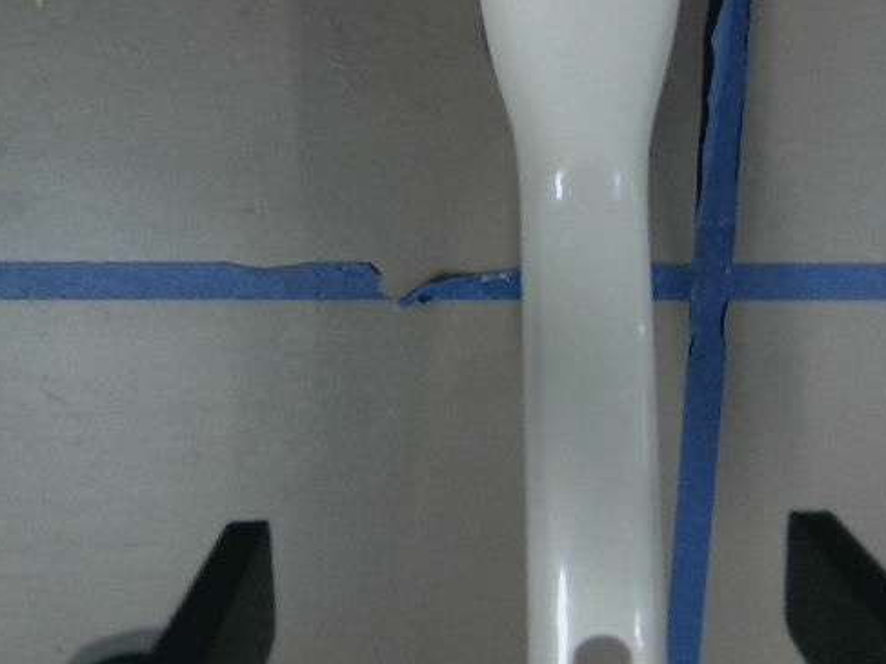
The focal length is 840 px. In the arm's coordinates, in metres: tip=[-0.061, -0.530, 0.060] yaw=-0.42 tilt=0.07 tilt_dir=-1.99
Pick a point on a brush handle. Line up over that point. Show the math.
Brush handle: pixel (594, 246)
Going straight down, the gripper lands at: (526, 539)
Offset right in the picture ≈ 0.012 m
Offset up in the picture ≈ 0.057 m
Picture right, in the arm's axes = (cos(yaw), sin(yaw)) = (cos(-0.42), sin(-0.42)) = (0.913, -0.408)
Picture up, in the arm's axes = (-sin(yaw), cos(yaw)) = (0.408, 0.913)
Move = offset right × picture right + offset up × picture up = 0.012 × (0.913, -0.408) + 0.057 × (0.408, 0.913) = (0.034, 0.047) m
Goal = tip + move = (-0.061, -0.530) + (0.034, 0.047) = (-0.027, -0.483) m
Length of the move = √(0.034² + 0.047²) = 0.058 m
Lined up to begin with (within 0.02 m)? 0.058 ≥ 0.02, so no
